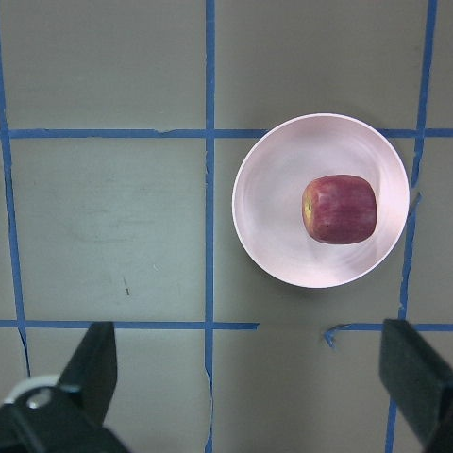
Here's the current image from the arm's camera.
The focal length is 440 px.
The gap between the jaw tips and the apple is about 12in.
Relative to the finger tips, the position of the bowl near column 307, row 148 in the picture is higher.
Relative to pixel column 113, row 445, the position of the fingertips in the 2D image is higher.
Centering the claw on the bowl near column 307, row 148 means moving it 3in right and 2in up.
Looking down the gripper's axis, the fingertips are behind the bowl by 14in.
